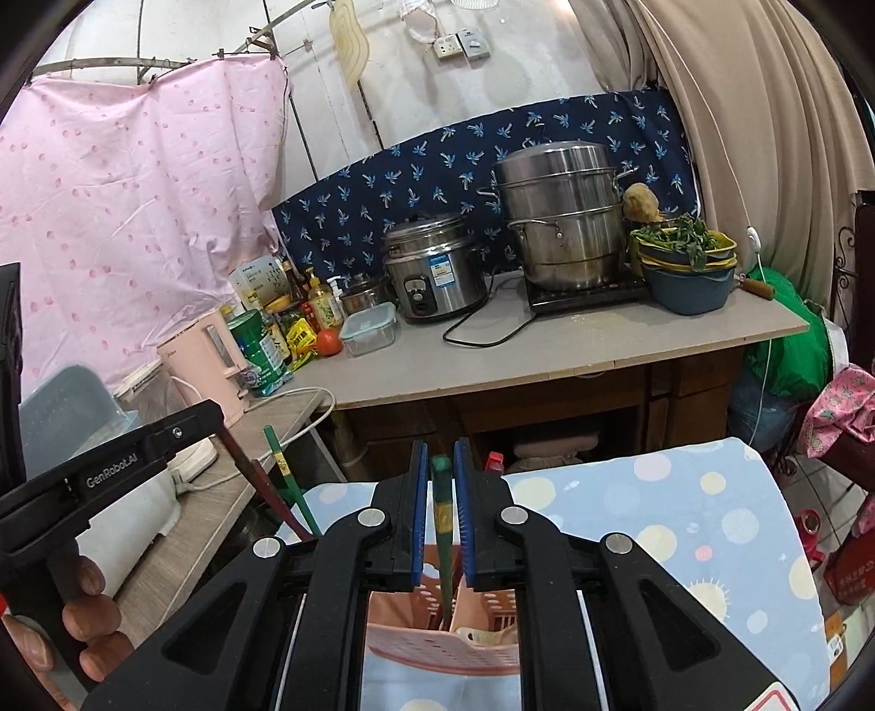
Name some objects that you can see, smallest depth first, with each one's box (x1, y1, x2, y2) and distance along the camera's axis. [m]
1. pink plastic basket: [366, 545, 519, 675], 0.153 m
2. silver steamer pot: [495, 141, 629, 291], 0.592 m
3. green can: [228, 310, 291, 397], 0.790 m
4. silver rice cooker: [384, 214, 486, 322], 0.802 m
5. clear plastic container: [340, 302, 396, 356], 0.808 m
6. yellow sauce bottle: [243, 290, 294, 365], 0.872 m
7. red tomato: [316, 328, 343, 357], 0.897 m
8. silver steamer pot: [340, 274, 395, 315], 1.026 m

